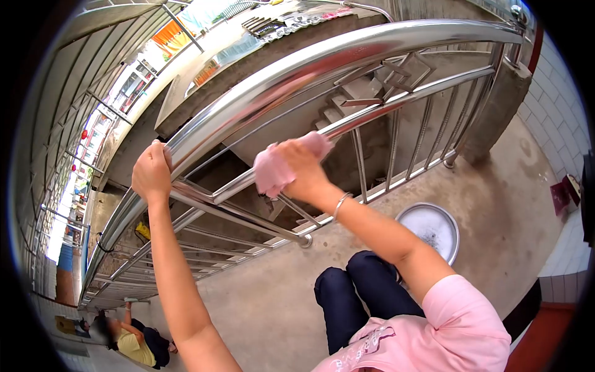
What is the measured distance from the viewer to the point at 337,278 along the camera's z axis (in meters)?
0.534

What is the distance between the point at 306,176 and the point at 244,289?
1.054 meters

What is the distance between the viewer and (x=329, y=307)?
0.507 metres

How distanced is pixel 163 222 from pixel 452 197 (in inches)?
48.52

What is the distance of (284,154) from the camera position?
14.26 inches

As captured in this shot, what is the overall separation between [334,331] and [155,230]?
55.6cm

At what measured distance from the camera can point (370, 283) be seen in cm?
52.9

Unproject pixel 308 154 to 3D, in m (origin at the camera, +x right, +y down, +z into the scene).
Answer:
(0.006, -0.083, 0.366)

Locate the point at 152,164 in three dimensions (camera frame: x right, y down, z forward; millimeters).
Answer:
(-237, -51, 222)

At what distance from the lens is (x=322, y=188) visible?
1.189ft

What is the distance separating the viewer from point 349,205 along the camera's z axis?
0.335 m

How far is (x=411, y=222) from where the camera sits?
0.865m

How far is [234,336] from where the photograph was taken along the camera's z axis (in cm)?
99.4

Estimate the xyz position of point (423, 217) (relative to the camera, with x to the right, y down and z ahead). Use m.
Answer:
(0.600, 0.099, 0.834)

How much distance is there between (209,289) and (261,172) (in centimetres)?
127.7

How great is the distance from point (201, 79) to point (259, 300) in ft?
24.780

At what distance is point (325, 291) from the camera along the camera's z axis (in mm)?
533
